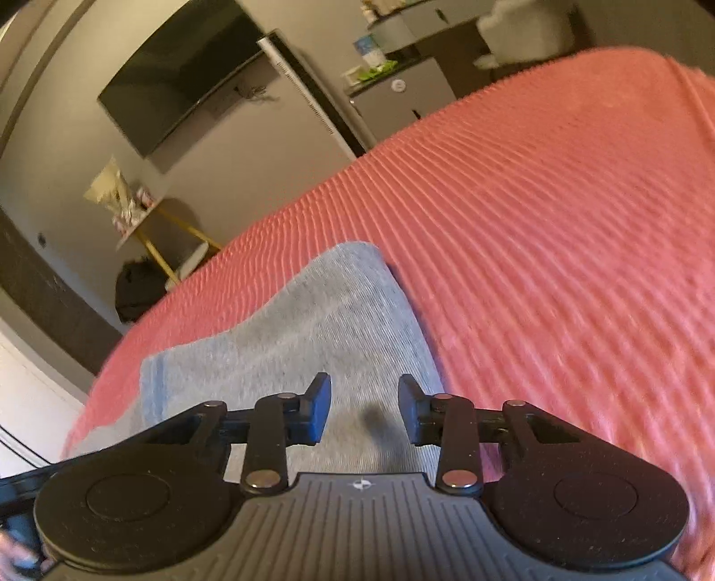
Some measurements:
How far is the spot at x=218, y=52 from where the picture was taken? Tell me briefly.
The spot at x=218, y=52 sits about 123.5cm away.
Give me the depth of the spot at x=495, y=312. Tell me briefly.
Estimated at 19.3cm.
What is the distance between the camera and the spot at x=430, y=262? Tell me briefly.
About 25.9cm from the camera.
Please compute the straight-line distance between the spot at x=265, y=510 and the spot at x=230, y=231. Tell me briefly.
I'd say 221.1cm.
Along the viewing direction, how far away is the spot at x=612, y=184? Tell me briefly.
About 19.5cm from the camera.
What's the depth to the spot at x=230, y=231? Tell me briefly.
I'd estimate 201.4cm.
